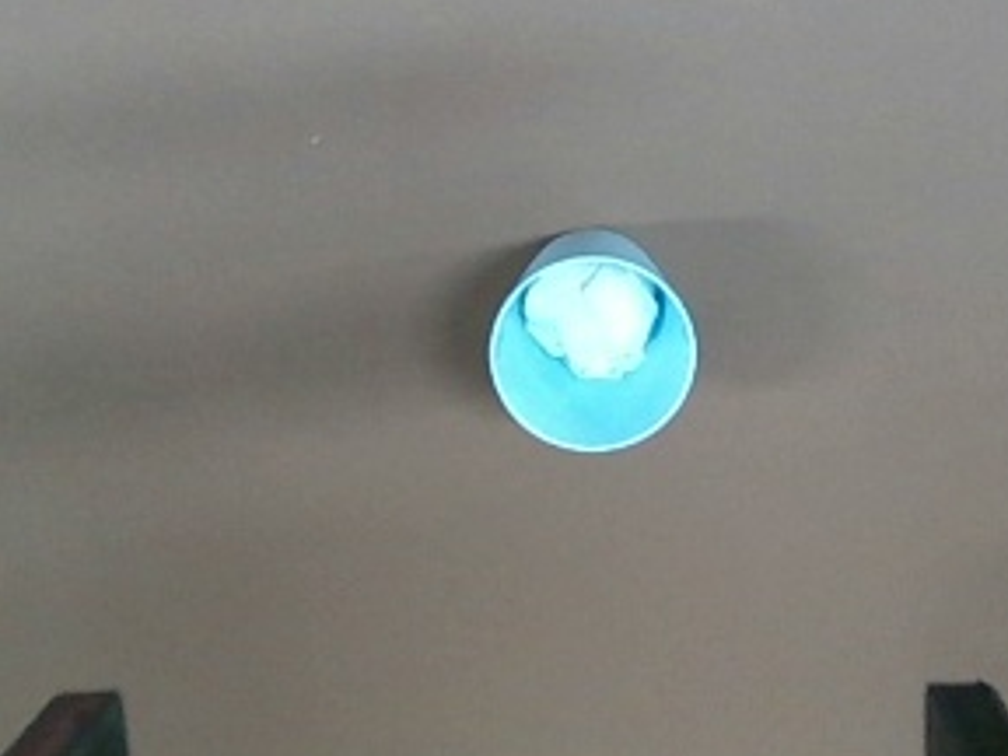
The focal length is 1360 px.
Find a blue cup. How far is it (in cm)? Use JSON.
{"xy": [579, 414], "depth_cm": 54.4}
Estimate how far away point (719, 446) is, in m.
0.598
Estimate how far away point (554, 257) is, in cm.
53.8
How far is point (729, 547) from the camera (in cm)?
60.9
